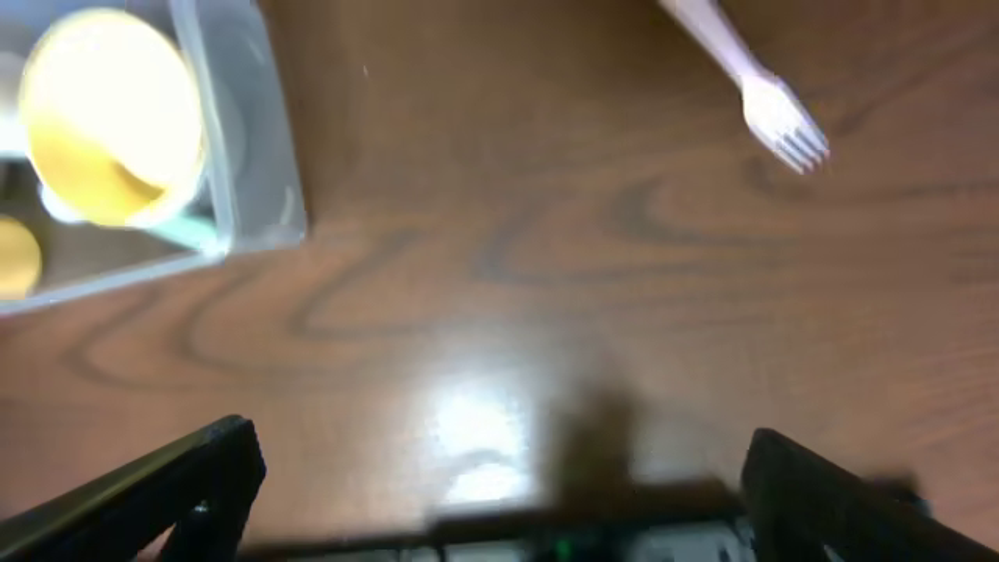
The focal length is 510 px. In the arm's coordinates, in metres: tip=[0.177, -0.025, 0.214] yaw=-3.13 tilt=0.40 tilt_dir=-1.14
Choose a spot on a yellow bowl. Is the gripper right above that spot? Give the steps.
Yellow bowl: pixel (110, 106)
Going straight down, the gripper lands at: (557, 311)
Error right in the picture ≈ -0.271 m
Error up in the picture ≈ 0.125 m
Picture right, in the arm's axes = (cos(yaw), sin(yaw)) = (cos(-3.13), sin(-3.13)) = (-1.000, -0.012)
Picture up, in the arm's axes = (-sin(yaw), cos(yaw)) = (0.012, -1.000)
Move = error right × picture right + error up × picture up = -0.271 × (-1.000, -0.012) + 0.125 × (0.012, -1.000) = (0.273, -0.122) m
New position = tip + move = (0.177, -0.025) + (0.273, -0.122) = (0.450, -0.147) m
Distance to move = √(0.273² + (-0.122)²) = 0.299 m
Lined up (within 0.02 m)? 0.299 ≥ 0.02, so no
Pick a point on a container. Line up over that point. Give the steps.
Container: pixel (252, 208)
Going straight down, the gripper lands at: (557, 311)
Error right in the picture ≈ -0.211 m
Error up in the picture ≈ 0.066 m
Picture right, in the arm's axes = (cos(yaw), sin(yaw)) = (cos(-3.13), sin(-3.13)) = (-1.000, -0.012)
Picture up, in the arm's axes = (-sin(yaw), cos(yaw)) = (0.012, -1.000)
Move = error right × picture right + error up × picture up = -0.211 × (-1.000, -0.012) + 0.066 × (0.012, -1.000) = (0.212, -0.063) m
New position = tip + move = (0.177, -0.025) + (0.212, -0.063) = (0.389, -0.088) m
Distance to move = √(0.212² + (-0.063)²) = 0.221 m
Already lined up (within 0.02 m)? 0.221 ≥ 0.02, so no
